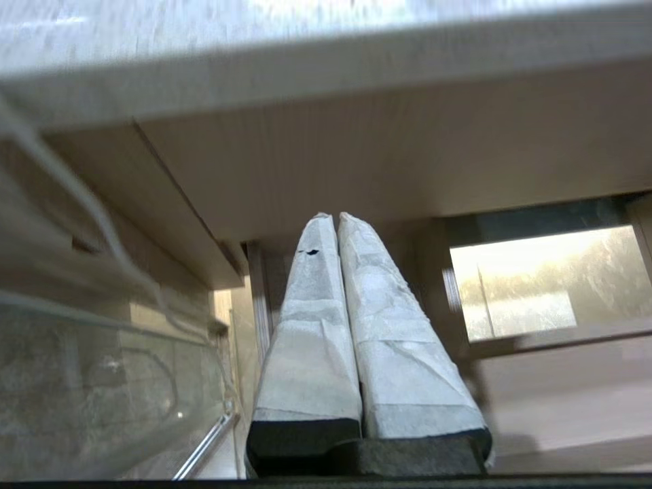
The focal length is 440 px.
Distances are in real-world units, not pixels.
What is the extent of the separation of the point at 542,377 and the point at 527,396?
0.132 feet

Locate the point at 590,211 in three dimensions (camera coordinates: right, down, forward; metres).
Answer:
(0.471, -0.059, 0.819)

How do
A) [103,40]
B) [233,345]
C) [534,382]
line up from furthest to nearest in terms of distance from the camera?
[233,345] > [534,382] > [103,40]

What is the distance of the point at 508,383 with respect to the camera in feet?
2.358

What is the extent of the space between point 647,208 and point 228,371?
31.24 inches

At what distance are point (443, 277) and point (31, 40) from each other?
21.46 inches

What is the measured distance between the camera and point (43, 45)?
19.6 centimetres

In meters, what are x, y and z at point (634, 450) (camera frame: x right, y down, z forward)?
(0.466, 0.313, 0.693)

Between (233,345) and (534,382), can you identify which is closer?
(534,382)

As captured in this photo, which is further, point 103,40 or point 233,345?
point 233,345

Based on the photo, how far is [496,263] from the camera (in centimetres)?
101.6

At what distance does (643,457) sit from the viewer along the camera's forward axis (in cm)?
67.2

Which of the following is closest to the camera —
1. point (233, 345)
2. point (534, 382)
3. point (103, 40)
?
point (103, 40)

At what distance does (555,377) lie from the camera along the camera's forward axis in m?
0.734

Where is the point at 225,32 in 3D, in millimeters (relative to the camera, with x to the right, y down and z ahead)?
(-49, -101, 205)

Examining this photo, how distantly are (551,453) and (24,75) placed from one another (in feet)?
2.673

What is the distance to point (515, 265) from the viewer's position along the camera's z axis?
1012mm

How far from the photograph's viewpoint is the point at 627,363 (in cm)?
75.8

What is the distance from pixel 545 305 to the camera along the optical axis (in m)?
1.008

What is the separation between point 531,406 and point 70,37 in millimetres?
772

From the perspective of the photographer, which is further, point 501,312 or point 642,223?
point 501,312

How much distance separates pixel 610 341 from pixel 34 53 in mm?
871

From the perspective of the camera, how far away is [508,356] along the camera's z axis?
71.9cm
